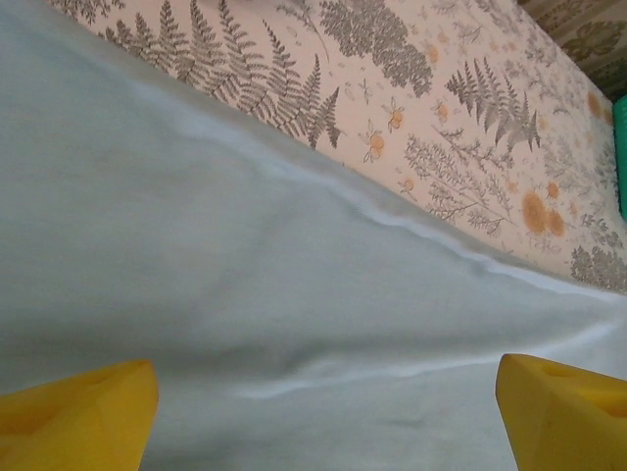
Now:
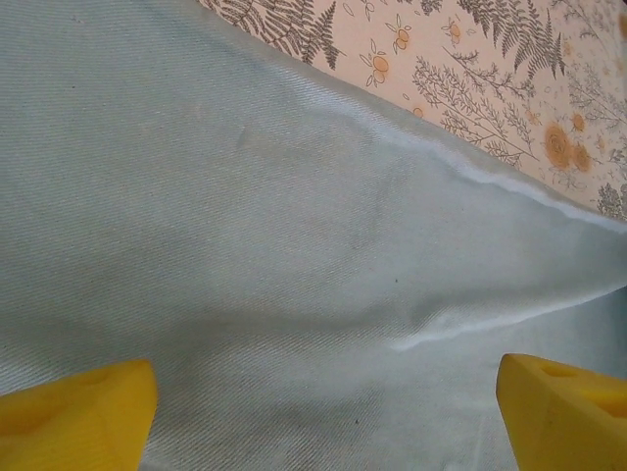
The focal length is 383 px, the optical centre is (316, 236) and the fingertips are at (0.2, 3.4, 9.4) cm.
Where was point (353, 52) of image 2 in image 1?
[352, 132]
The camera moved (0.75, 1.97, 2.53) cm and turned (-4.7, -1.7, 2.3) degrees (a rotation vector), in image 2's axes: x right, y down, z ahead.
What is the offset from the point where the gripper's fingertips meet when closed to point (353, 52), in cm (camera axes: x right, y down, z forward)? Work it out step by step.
Same point in image 1: (352, 132)
Lens distortion: small
With the camera's turn undone = (352, 132) rotated by (4.7, 1.7, -2.3) degrees = (360, 95)
Parallax in y = 95 − 52 = 43 px
Pixels from centre = 95 − 236 = -141 px
Depth = (focal length × move down − pixels from centre × move ahead) ÷ parallax = (383 × 1.97 − (-141) × 2.53) ÷ 43 = (754.51 − (-356.73)) ÷ 43 = 1111.24 ÷ 43 = 25.8 cm
Right of the camera = (x − centre x) × depth ÷ focal length = (353 − 316) × 25.8 ÷ 383 = 2.5 cm
Down from the camera = (y − centre y) × depth ÷ focal length = (52 − 236) × 25.8 ÷ 383 = -12.4 cm
From the fingertips = (right, down, depth) − fingertips = (2.5, -12.4, 25.8) − (0.2, 3.4, 9.4) = (2.3, -15.8, 16.4) cm
Between the fingers? no
